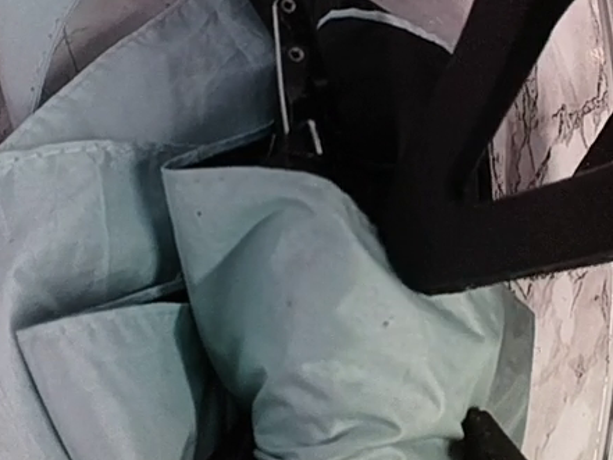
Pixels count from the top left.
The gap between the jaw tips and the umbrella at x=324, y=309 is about 0.044m.
